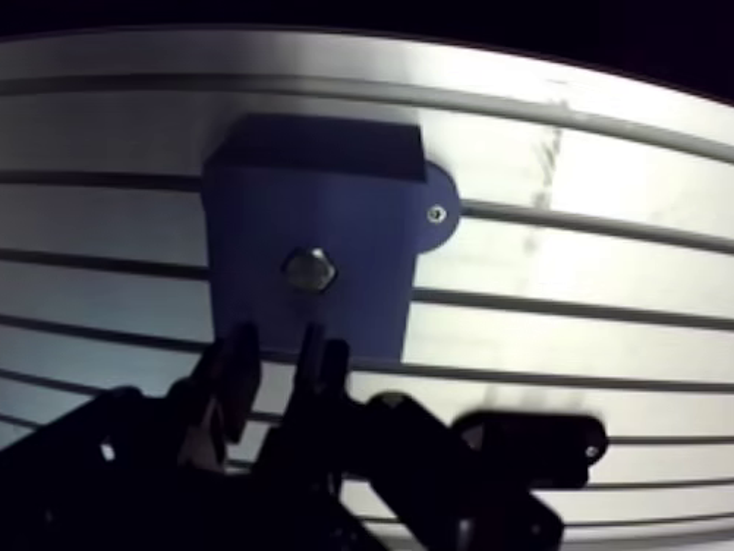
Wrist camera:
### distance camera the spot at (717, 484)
36.4cm.

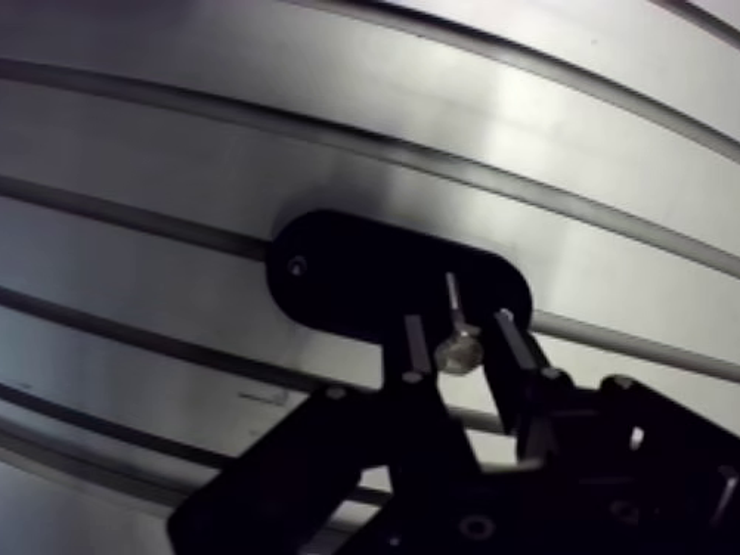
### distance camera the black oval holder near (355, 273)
21.2cm.

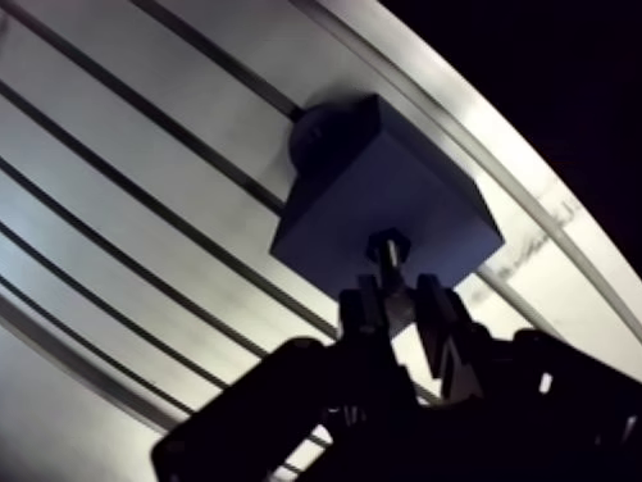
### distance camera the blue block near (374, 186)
19.7cm.

